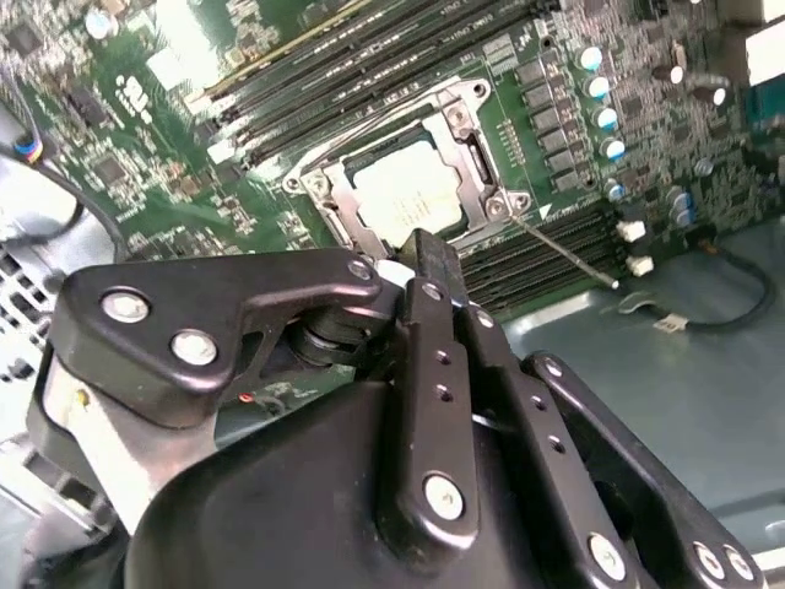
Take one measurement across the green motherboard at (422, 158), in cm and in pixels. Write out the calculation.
Real size ≈ 32.2 cm
Opposite edges: (50, 158), (745, 158)
Size in pixels = 745 - 50 = 695 px
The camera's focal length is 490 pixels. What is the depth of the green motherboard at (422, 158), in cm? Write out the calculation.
Depth = focal length × real size / size in pixels = 490 × 32.2 / 695 = 22.7 cm
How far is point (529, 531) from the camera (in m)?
0.072
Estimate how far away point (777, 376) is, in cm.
17.7
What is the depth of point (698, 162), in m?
0.222
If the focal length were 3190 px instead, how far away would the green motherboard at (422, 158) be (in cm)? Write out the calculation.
Depth = focal length × real size / size in pixels = 3190 × 32.2 / 695 = 147.8 cm
